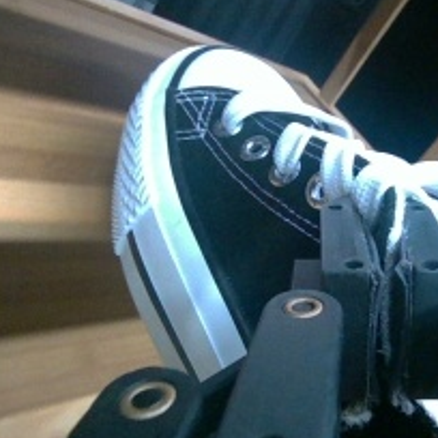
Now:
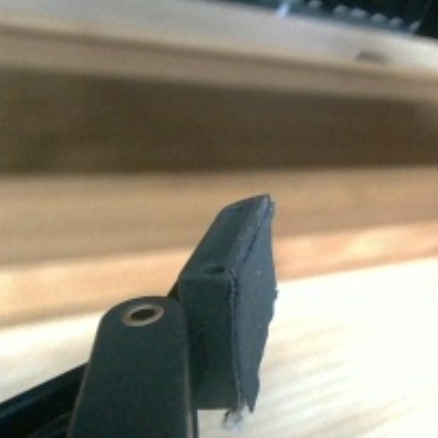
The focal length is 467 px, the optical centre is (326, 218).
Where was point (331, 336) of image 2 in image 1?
out of view
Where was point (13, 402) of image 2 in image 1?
on the gripper
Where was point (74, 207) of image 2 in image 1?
out of view
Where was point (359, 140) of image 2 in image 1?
[112, 288]
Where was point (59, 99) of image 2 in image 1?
out of view
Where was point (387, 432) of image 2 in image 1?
out of view
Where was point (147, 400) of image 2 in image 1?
on the gripper
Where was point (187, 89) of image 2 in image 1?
out of view
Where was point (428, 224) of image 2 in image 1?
hidden
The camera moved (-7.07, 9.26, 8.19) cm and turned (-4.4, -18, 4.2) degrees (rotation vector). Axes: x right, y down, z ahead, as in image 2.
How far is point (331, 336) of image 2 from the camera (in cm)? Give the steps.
Match in image 1: out of view, so can't triangulate
Depth ≈ 21.4 cm
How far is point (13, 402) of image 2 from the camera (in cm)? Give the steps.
Match in image 1: it moves with the camera, so can't triangulate
Depth ≈ 6.2 cm
